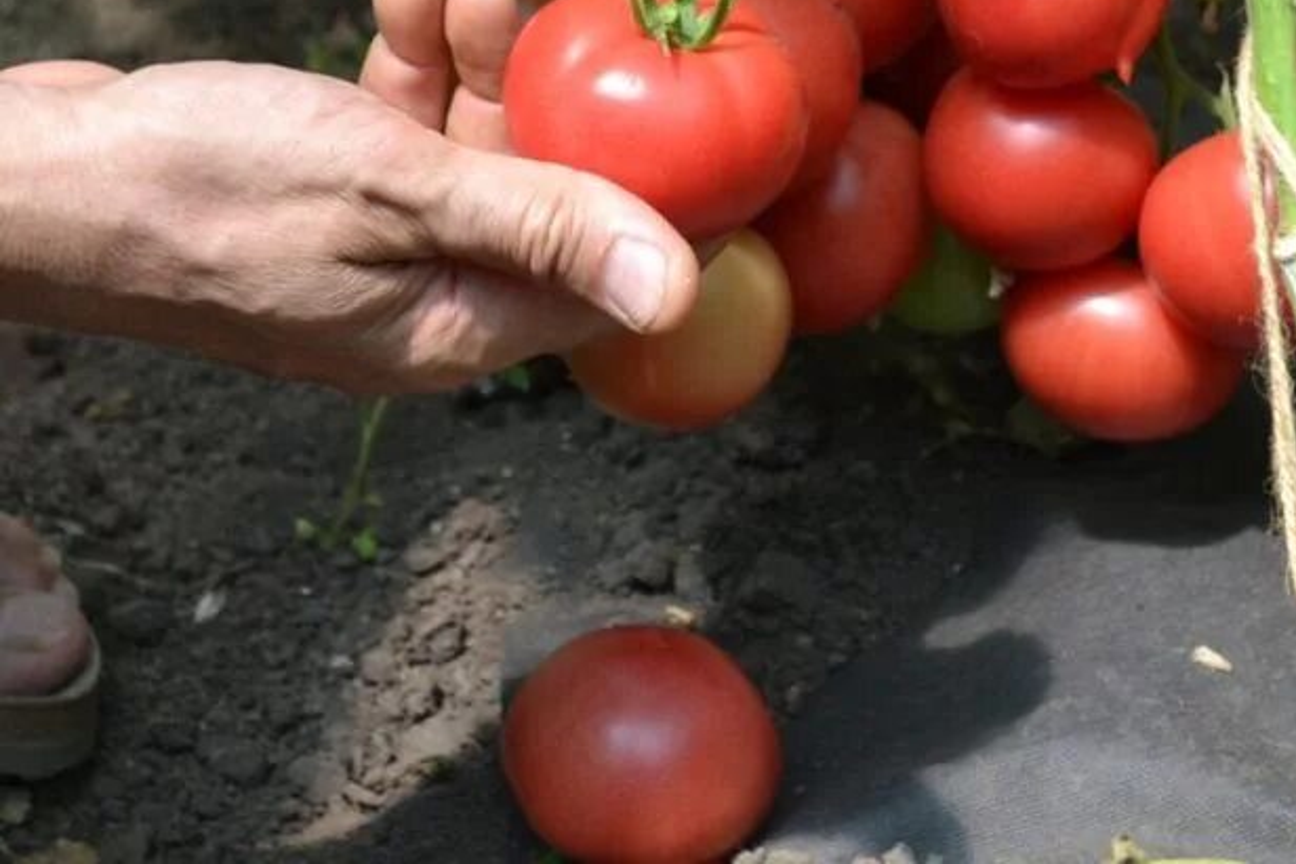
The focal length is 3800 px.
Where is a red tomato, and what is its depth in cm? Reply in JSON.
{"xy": [659, 101], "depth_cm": 88.1}
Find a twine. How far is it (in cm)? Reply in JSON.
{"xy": [1252, 120], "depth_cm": 90.9}
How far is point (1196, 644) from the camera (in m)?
1.05
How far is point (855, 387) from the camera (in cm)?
117.3
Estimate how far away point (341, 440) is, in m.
1.19
